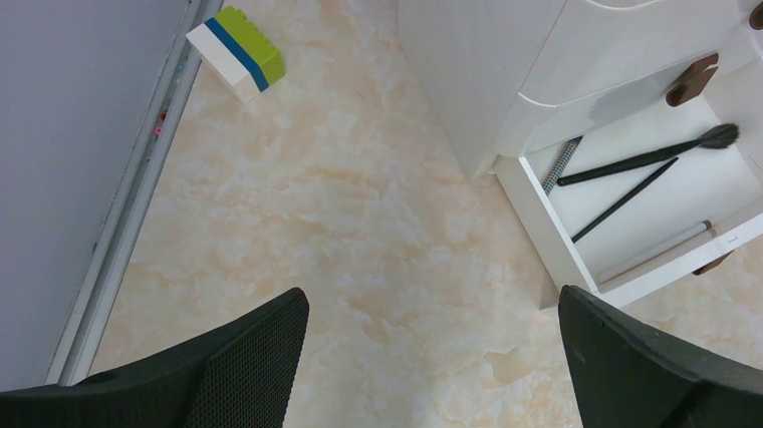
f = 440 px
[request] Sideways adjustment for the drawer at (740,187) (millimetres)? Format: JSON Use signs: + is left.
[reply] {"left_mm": -290}
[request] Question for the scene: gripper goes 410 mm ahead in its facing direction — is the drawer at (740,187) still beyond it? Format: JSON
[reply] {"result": false}
